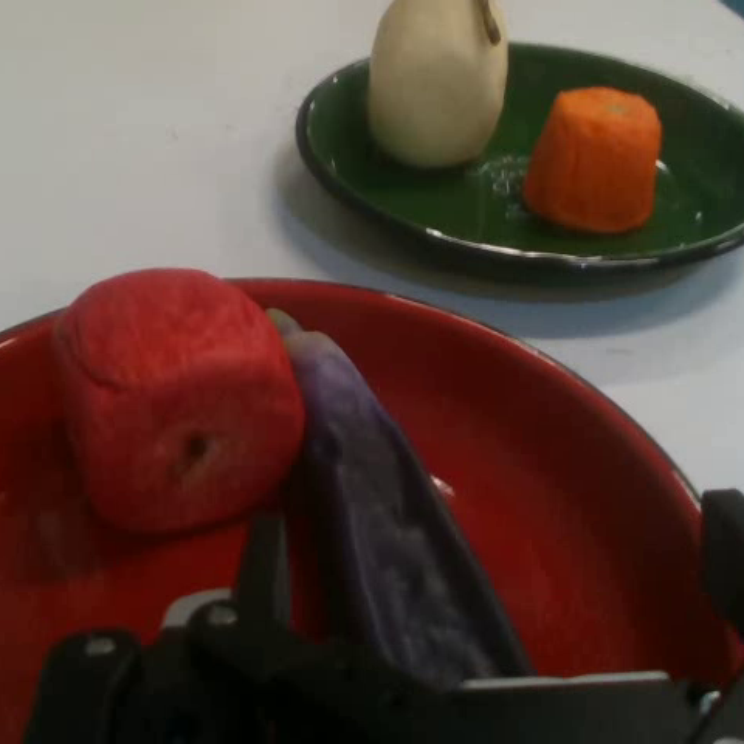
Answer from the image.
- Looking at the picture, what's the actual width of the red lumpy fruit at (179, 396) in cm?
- Approx. 6.4cm
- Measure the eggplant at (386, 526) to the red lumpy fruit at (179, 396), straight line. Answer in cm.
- Approx. 6.5cm
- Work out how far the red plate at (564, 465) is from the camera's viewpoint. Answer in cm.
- Approx. 29.1cm
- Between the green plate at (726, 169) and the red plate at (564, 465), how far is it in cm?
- Approx. 23.0cm
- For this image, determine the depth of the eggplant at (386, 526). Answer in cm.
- Approx. 24.7cm
